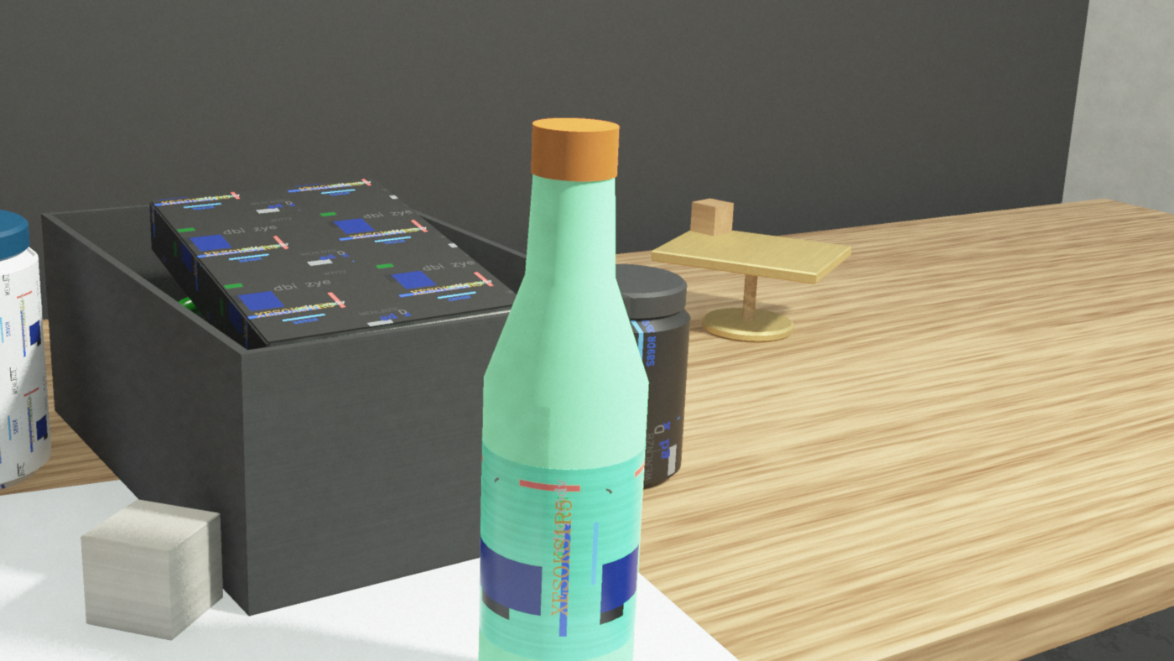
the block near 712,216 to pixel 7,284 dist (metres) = 0.543
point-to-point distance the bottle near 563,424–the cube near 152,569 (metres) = 0.211
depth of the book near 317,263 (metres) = 0.734
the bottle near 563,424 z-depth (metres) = 0.502
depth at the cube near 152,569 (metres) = 0.604
